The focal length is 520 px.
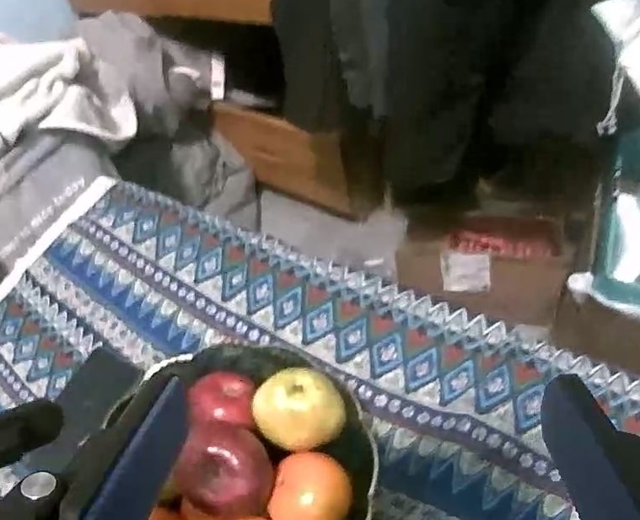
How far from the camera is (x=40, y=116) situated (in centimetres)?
59.0

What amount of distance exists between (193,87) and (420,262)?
53.1cm

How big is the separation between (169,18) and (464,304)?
818mm

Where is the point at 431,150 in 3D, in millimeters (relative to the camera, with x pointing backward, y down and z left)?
(-611, -133, -134)

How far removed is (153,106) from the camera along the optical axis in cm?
85.8

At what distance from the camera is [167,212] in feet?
1.989

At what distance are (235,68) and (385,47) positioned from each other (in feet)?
2.011

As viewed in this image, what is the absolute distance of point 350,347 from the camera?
47.0 centimetres

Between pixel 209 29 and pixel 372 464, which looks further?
pixel 209 29

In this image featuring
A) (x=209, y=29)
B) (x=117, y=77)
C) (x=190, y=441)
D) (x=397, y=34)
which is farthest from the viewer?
(x=209, y=29)

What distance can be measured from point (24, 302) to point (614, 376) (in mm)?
641

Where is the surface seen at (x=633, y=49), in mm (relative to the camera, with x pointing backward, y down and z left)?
(-398, -200, -294)

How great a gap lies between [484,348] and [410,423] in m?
0.091

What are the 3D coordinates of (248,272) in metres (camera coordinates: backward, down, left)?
(-0.539, 0.013, 0.075)

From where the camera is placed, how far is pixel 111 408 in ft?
1.550

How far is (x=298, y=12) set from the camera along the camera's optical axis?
62.7cm

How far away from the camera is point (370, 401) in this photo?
1.435ft

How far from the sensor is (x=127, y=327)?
542mm

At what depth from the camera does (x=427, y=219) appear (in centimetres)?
90.0

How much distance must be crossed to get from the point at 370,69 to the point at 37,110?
0.432 meters

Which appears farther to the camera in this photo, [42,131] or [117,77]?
[117,77]

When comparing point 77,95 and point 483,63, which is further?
point 77,95

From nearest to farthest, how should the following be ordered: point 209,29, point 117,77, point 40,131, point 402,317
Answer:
point 402,317
point 40,131
point 117,77
point 209,29
